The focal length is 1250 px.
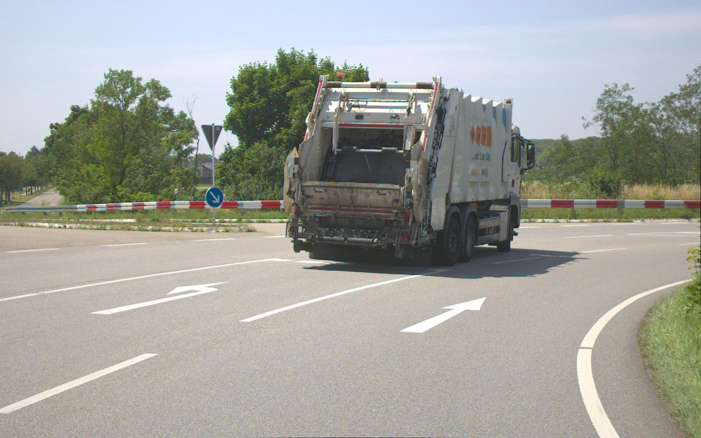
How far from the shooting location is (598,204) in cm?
4891

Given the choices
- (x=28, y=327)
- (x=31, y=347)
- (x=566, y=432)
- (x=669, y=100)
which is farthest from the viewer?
(x=669, y=100)

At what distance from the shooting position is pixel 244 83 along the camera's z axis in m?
66.8

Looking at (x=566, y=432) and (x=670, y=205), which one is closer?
(x=566, y=432)

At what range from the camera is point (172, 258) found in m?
23.6

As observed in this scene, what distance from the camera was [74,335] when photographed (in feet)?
41.1

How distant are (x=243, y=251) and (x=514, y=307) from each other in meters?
10.7

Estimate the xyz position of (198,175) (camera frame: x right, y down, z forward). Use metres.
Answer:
(-8.07, -2.13, 67.64)

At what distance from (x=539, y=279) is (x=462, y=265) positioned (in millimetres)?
2576

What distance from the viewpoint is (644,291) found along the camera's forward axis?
1993 cm

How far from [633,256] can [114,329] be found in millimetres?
18771

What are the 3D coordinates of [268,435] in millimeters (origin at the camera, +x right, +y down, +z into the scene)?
(-495, 1371, 7822)

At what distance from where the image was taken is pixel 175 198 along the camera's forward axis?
67152 millimetres

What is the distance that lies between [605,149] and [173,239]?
37195 millimetres

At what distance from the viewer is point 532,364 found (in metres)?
11.3

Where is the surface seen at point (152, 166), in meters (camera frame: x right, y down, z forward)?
(-11.22, -2.73, 71.87)

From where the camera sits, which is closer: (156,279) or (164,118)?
(156,279)

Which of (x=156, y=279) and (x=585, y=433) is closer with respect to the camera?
(x=585, y=433)

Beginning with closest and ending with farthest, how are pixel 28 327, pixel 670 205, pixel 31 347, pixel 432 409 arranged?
1. pixel 432 409
2. pixel 31 347
3. pixel 28 327
4. pixel 670 205

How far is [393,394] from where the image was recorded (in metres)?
9.40

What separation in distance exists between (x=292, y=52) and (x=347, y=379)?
5796 cm

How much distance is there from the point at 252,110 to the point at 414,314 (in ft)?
165

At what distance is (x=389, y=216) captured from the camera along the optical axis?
22.3 meters
